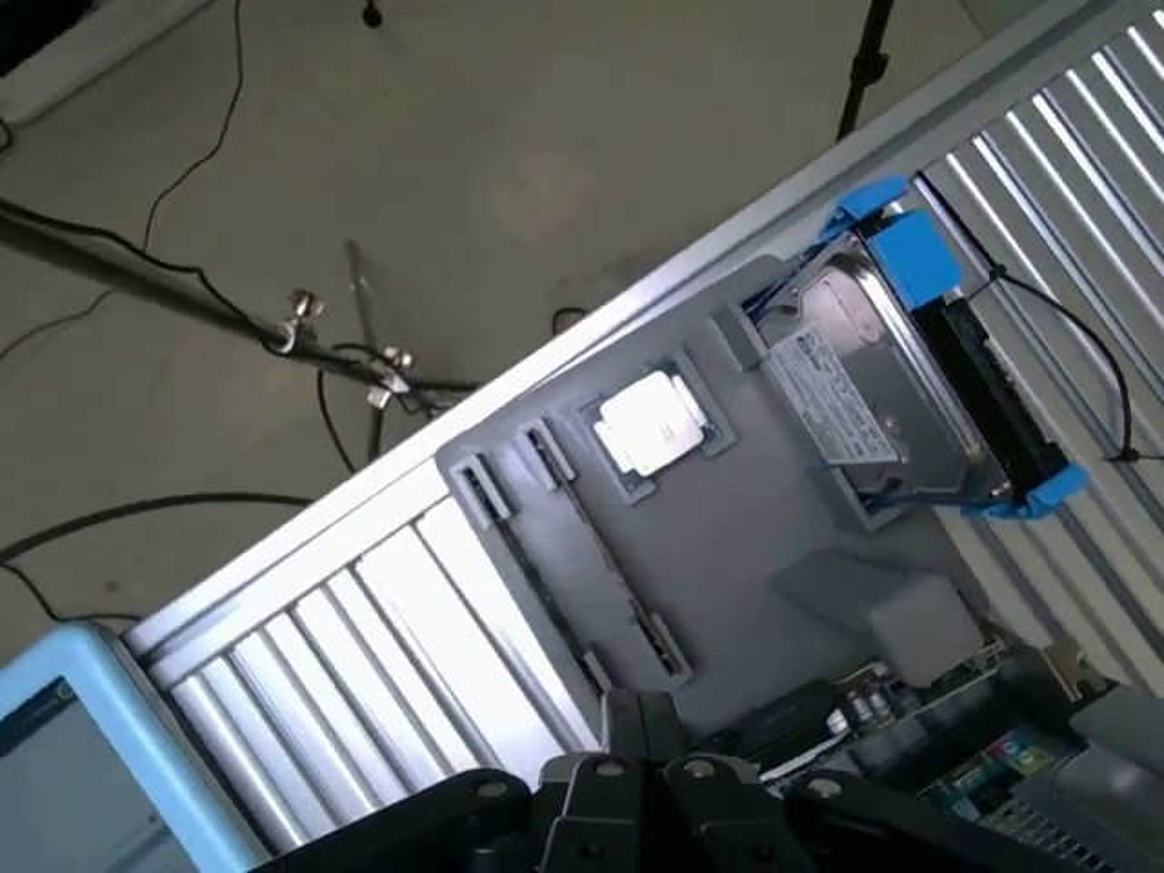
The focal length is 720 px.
Operator: I'm curious how wide the square silver processor chip seen at (652, 422) is.
1: 3 cm
2: 5 cm
Robot: 2: 5 cm
Operator: please estimate depth for the square silver processor chip seen at (652, 422)
1: 8 cm
2: 76 cm
3: 16 cm
4: 35 cm
Robot: 4: 35 cm
